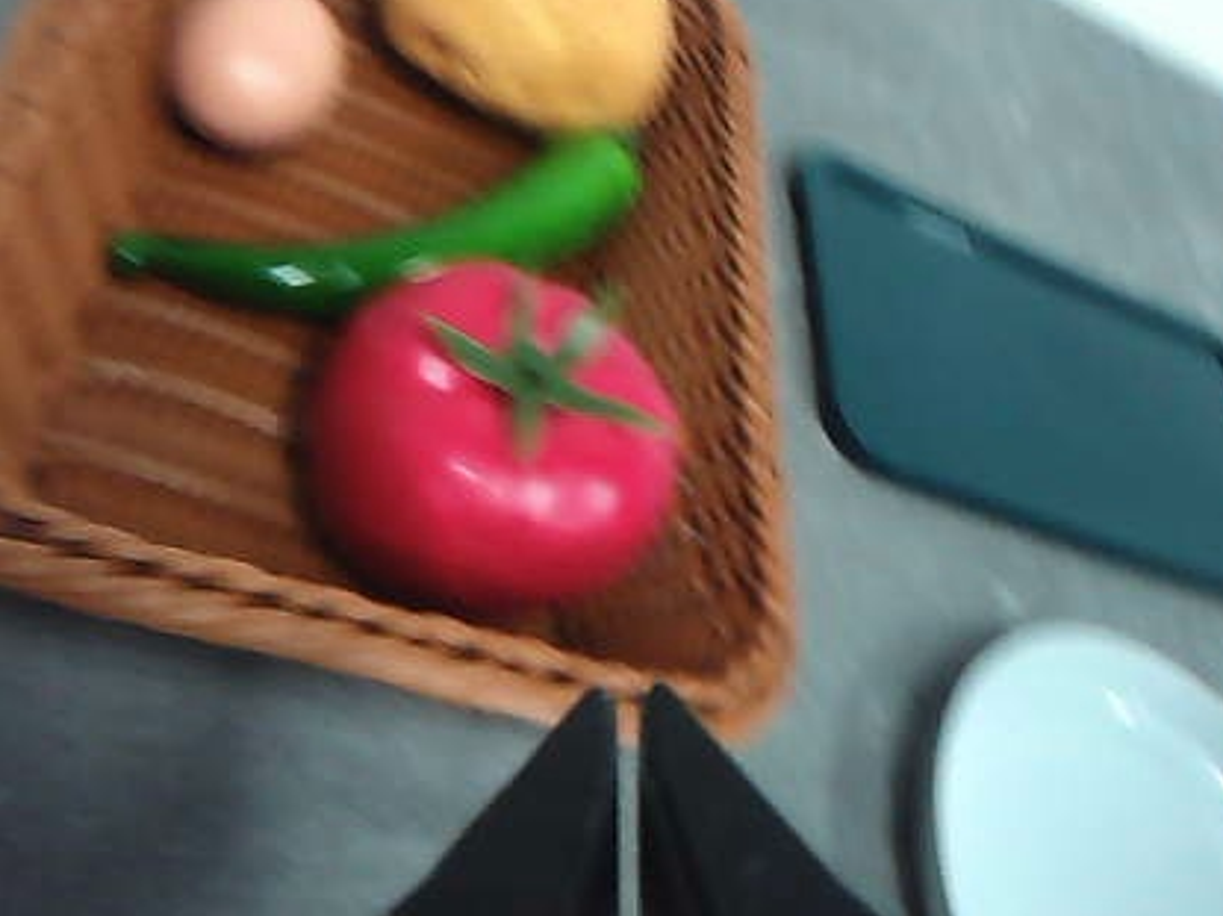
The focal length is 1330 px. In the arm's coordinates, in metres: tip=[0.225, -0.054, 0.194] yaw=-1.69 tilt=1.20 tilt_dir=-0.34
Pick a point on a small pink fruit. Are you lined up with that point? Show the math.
Small pink fruit: at (257, 57)
Going straight down, the gripper lands: below the image
Error right in the image ≈ -0.048 m
Error up in the image ≈ 0.238 m
Image right, in the arm's axes = (cos(yaw), sin(yaw)) = (cos(-1.69), sin(-1.69)) = (-0.119, -0.993)
Image up, in the arm's axes = (-sin(yaw), cos(yaw)) = (0.993, -0.119)
Move = error right × image right + error up × image up = -0.048 × (-0.119, -0.993) + 0.238 × (0.993, -0.119) = (0.242, 0.019) m
New position = tip + move = (0.225, -0.054) + (0.242, 0.019) = (0.467, -0.035) m
Distance to move = √(0.242² + 0.019²) = 0.243 m
Lined up (within 0.02 m)? 0.243 ≥ 0.02, so no
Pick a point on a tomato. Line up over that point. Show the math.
Tomato: at (496, 437)
Going straight down, the gripper lands: below the image
Error right in the image ≈ 0.021 m
Error up in the image ≈ 0.122 m
Image right, in the arm's axes = (cos(yaw), sin(yaw)) = (cos(-1.69), sin(-1.69)) = (-0.119, -0.993)
Image up, in the arm's axes = (-sin(yaw), cos(yaw)) = (0.993, -0.119)
Move = error right × image right + error up × image up = 0.021 × (-0.119, -0.993) + 0.122 × (0.993, -0.119) = (0.119, -0.035) m
New position = tip + move = (0.225, -0.054) + (0.119, -0.035) = (0.344, -0.089) m
Distance to move = √(0.119² + (-0.035)²) = 0.124 m
Lined up before moving (within 0.02 m)? 0.124 ≥ 0.02, so no
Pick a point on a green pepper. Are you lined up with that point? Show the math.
Green pepper: at (387, 240)
Going straight down, the gripper lands: below the image
Error right in the image ≈ -0.003 m
Error up in the image ≈ 0.208 m
Image right, in the arm's axes = (cos(yaw), sin(yaw)) = (cos(-1.69), sin(-1.69)) = (-0.119, -0.993)
Image up, in the arm's axes = (-sin(yaw), cos(yaw)) = (0.993, -0.119)
Move = error right × image right + error up × image up = -0.003 × (-0.119, -0.993) + 0.208 × (0.993, -0.119) = (0.207, -0.022) m
New position = tip + move = (0.225, -0.054) + (0.207, -0.022) = (0.432, -0.076) m
Distance to move = √(0.207² + (-0.022)²) = 0.208 m
Lined up (within 0.02 m)? 0.208 ≥ 0.02, so no
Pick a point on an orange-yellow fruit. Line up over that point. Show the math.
Orange-yellow fruit: at (526, 10)
Going straight down, the gripper lands: below the image
Error right in the image ≈ 0.015 m
Error up in the image ≈ 0.287 m
Image right, in the arm's axes = (cos(yaw), sin(yaw)) = (cos(-1.69), sin(-1.69)) = (-0.119, -0.993)
Image up, in the arm's axes = (-sin(yaw), cos(yaw)) = (0.993, -0.119)
Move = error right × image right + error up × image up = 0.015 × (-0.119, -0.993) + 0.287 × (0.993, -0.119) = (0.283, -0.049) m
New position = tip + move = (0.225, -0.054) + (0.283, -0.049) = (0.508, -0.103) m
Distance to move = √(0.283² + (-0.049)²) = 0.287 m
Lined up before moving (within 0.02 m)? 0.287 ≥ 0.02, so no
